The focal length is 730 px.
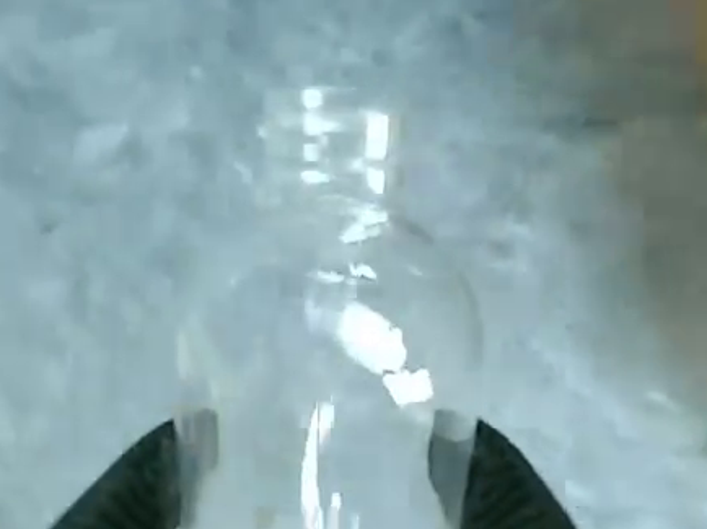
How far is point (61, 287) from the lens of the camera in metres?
0.176

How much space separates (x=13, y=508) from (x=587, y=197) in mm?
172

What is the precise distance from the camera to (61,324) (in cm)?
18.0

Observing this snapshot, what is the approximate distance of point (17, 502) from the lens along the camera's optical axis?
0.658 feet

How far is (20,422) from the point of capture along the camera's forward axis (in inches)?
7.52

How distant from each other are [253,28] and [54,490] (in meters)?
0.135

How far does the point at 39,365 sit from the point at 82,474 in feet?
0.112

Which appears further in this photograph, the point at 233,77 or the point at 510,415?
the point at 510,415

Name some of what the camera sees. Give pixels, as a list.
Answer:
- clear bottle (331,314)

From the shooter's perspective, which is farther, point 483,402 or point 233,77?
point 483,402

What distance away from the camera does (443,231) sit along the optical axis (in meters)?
0.169

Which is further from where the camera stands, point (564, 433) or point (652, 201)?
point (564, 433)

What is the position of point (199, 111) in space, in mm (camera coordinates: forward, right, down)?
(158, -33, -33)

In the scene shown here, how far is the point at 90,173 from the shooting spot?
164mm

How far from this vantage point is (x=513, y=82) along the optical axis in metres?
0.156

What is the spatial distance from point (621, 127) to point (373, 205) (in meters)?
0.055

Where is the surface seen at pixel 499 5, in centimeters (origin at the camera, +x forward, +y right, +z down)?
(14.9, 2.9, -5.1)

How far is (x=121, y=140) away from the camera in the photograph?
0.161 meters
